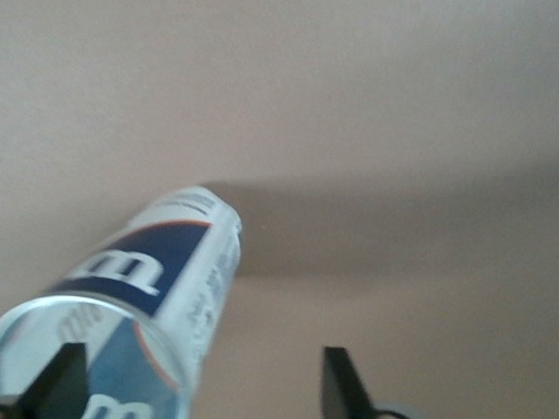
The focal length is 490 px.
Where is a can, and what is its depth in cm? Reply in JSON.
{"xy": [143, 304], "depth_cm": 16.6}
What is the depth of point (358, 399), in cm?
12.3
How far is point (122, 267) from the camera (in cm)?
18.9
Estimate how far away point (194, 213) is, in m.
0.283
